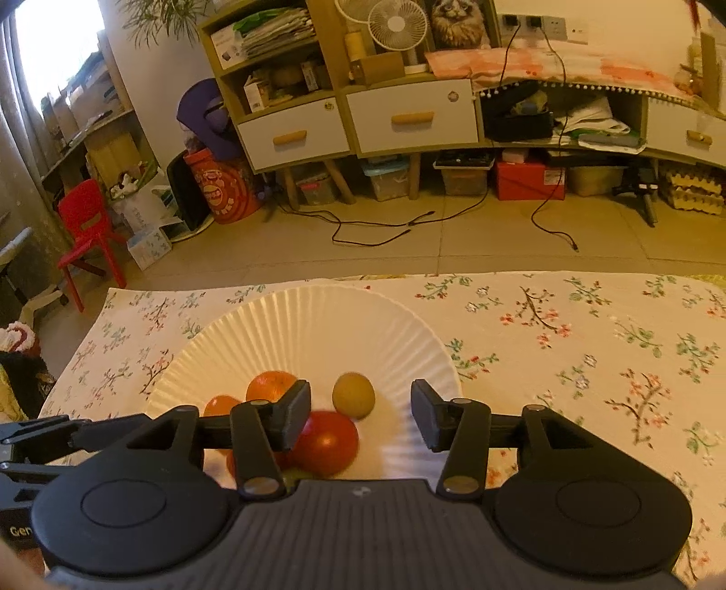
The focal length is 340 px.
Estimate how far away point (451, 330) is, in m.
0.24
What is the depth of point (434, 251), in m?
0.86
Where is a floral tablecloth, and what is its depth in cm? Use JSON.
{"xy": [590, 344], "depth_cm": 19.6}
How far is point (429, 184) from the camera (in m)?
1.09
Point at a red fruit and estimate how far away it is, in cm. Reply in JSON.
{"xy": [327, 443], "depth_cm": 16.7}
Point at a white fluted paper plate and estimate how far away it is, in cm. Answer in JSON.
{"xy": [317, 317], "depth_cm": 24.4}
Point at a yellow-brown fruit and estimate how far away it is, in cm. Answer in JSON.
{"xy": [353, 395], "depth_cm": 18.8}
